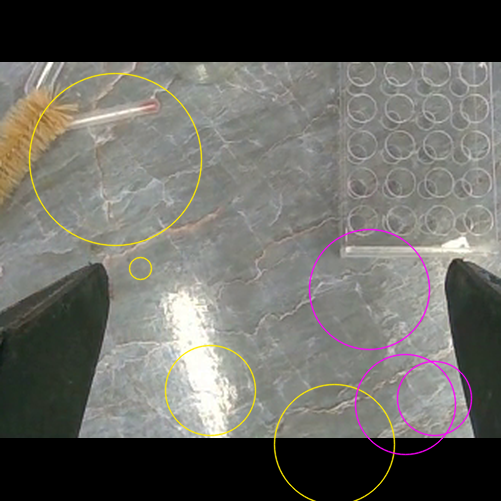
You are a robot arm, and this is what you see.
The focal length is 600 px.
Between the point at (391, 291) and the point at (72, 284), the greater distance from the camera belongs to the point at (391, 291).
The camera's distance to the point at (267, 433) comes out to 32.3 cm.
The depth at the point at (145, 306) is 32.9 cm.
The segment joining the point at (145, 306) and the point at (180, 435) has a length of 7.1 cm.
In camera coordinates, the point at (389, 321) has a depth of 32.1 cm.
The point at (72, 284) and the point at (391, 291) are 22.2 cm apart.
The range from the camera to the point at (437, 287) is 32.0 cm.
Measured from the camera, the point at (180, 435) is 32.6 cm away.
